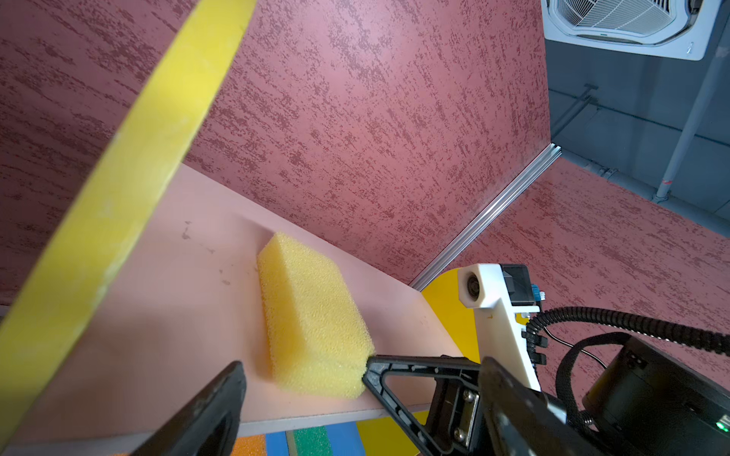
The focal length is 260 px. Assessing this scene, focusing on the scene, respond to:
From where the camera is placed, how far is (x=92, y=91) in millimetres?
304

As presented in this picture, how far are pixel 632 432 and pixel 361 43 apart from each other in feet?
1.554

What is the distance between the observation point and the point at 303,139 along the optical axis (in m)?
0.442

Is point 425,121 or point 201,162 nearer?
point 201,162

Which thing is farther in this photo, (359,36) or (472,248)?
(472,248)

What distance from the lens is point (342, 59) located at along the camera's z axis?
39.3cm

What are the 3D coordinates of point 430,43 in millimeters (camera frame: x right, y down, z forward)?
(115, -290, 434)

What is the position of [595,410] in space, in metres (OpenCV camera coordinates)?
(0.158, 0.116, 0.173)

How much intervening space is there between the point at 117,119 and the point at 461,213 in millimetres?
793

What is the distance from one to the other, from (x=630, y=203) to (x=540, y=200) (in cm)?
19.6

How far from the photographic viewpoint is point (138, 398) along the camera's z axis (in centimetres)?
9.7

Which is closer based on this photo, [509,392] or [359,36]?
[509,392]

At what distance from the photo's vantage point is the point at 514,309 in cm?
19.1

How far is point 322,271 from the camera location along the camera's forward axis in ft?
0.714

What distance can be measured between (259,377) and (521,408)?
124 mm

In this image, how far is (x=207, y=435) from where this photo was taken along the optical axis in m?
0.073

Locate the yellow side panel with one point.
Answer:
(118, 189)

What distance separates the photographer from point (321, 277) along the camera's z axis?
0.208m
